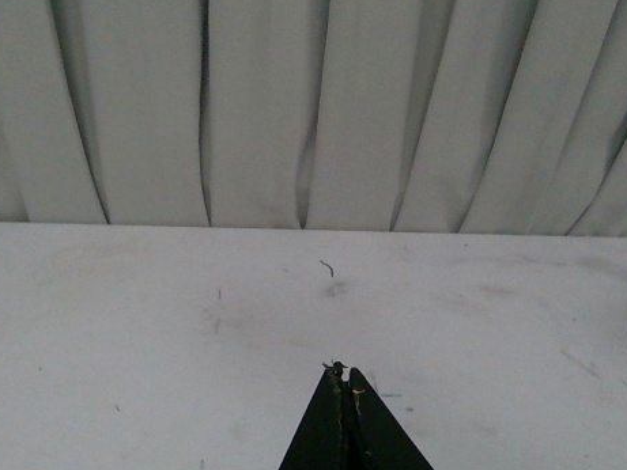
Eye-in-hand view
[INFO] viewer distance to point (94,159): 606mm
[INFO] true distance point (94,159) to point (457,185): 421mm
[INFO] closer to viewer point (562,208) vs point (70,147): Point (70,147)
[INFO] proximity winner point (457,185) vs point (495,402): Point (495,402)
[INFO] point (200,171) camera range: 618mm
